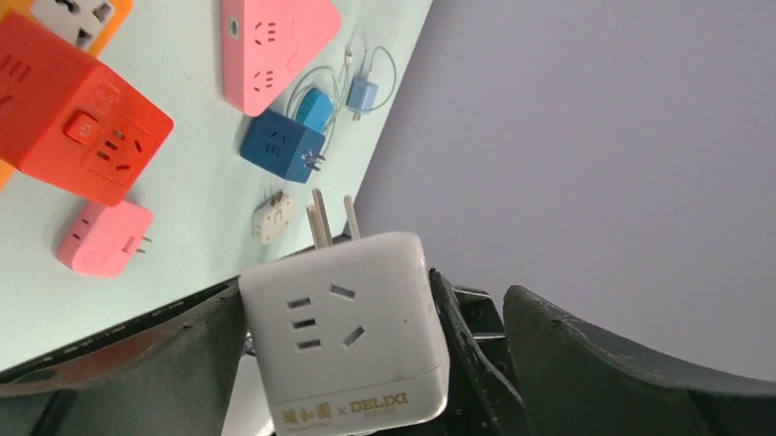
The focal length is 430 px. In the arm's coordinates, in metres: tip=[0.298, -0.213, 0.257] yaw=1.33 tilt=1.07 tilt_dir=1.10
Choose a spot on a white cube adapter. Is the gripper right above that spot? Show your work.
White cube adapter: at (341, 307)
Going straight down, the gripper lands at: (68, 130)
Gap right in the picture ≈ -0.015 m (measured parallel to the ground, though from here the point appears right of the landing spot)
Gap up in the picture ≈ 0.017 m (measured parallel to the ground, though from here the point appears below the landing spot)
Picture right, in the arm's axes = (cos(yaw), sin(yaw)) = (cos(1.33), sin(1.33)) = (0.238, 0.971)
Picture up, in the arm's axes = (-sin(yaw), cos(yaw)) = (-0.971, 0.238)
Move = gap right · picture right + gap up · picture up = -0.015 · (0.238, 0.971) + 0.017 · (-0.971, 0.238) = (-0.020, -0.011) m
Target = tip + move = (0.298, -0.213) + (-0.020, -0.011) = (0.278, -0.224) m
Distance to move = √((-0.020)² + (-0.011)²) = 0.023 m
Lined up (within 0.02 m)? 0.023 ≥ 0.02, so no
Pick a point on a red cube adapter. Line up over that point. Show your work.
Red cube adapter: at (51, 111)
Going straight down, the gripper lands at: (68, 130)
Gap right in the picture ≈ 0.001 m
Gap up in the picture ≈ 0.007 m
Picture right, in the arm's axes = (cos(yaw), sin(yaw)) = (cos(1.33), sin(1.33)) = (0.238, 0.971)
Picture up, in the arm's axes = (-sin(yaw), cos(yaw)) = (-0.971, 0.238)
Move = gap right · picture right + gap up · picture up = 0.001 · (0.238, 0.971) + 0.007 · (-0.971, 0.238) = (-0.007, 0.003) m
Target = tip + move = (0.298, -0.213) + (-0.007, 0.003) = (0.291, -0.210) m
Distance to move = √((-0.007)² + 0.003²) = 0.008 m
Lined up before the move (within 0.02 m)? 0.008 < 0.02, so yes
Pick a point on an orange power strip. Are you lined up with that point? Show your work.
Orange power strip: at (83, 20)
Going straight down, the gripper lands at: (68, 130)
Gap right in the picture ≈ 0.061 m
Gap up in the picture ≈ -0.006 m (measured parallel to the ground, though from here the point appears above the landing spot)
Picture right, in the arm's axes = (cos(yaw), sin(yaw)) = (cos(1.33), sin(1.33)) = (0.238, 0.971)
Picture up, in the arm's axes = (-sin(yaw), cos(yaw)) = (-0.971, 0.238)
Move = gap right · picture right + gap up · picture up = 0.061 · (0.238, 0.971) + (-0.006) · (-0.971, 0.238) = (0.020, 0.058) m
Target = tip + move = (0.298, -0.213) + (0.020, 0.058) = (0.318, -0.155) m
Distance to move = √(0.020² + 0.058²) = 0.061 m
Lined up (within 0.02 m)? 0.061 ≥ 0.02, so no
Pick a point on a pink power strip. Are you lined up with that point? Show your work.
Pink power strip: at (279, 32)
Going straight down, the gripper lands at: (68, 130)
Gap right in the picture ≈ 0.201 m
Gap up in the picture ≈ -0.099 m (measured parallel to the ground, though from here the point appears above the landing spot)
Picture right, in the arm's axes = (cos(yaw), sin(yaw)) = (cos(1.33), sin(1.33)) = (0.238, 0.971)
Picture up, in the arm's axes = (-sin(yaw), cos(yaw)) = (-0.971, 0.238)
Move = gap right · picture right + gap up · picture up = 0.201 · (0.238, 0.971) + (-0.099) · (-0.971, 0.238) = (0.144, 0.172) m
Target = tip + move = (0.298, -0.213) + (0.144, 0.172) = (0.442, -0.041) m
Distance to move = √(0.144² + 0.172²) = 0.224 m
Lined up (within 0.02 m)? 0.224 ≥ 0.02, so no
